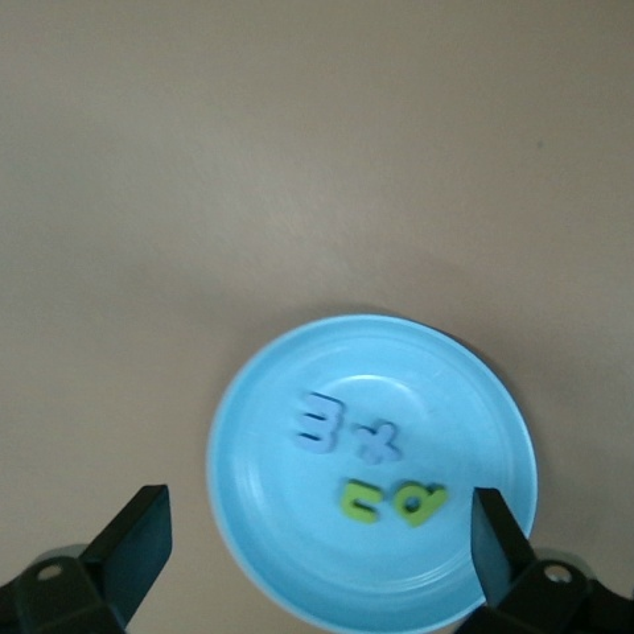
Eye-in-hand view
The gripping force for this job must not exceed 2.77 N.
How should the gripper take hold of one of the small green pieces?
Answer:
Pinch it gently by its edges
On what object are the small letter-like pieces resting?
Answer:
On a blue plate
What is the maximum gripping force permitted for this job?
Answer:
2.77 N
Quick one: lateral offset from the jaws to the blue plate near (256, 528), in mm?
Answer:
Left 53mm
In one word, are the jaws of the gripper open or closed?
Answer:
Open
